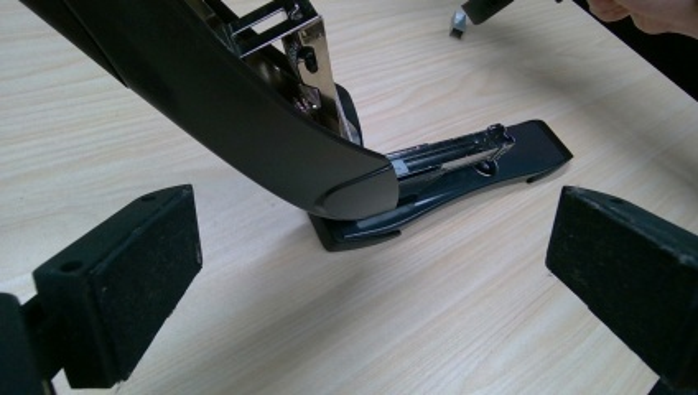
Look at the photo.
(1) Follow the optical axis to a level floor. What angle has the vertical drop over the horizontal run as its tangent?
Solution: 56 degrees
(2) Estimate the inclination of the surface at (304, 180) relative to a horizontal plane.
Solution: 89 degrees
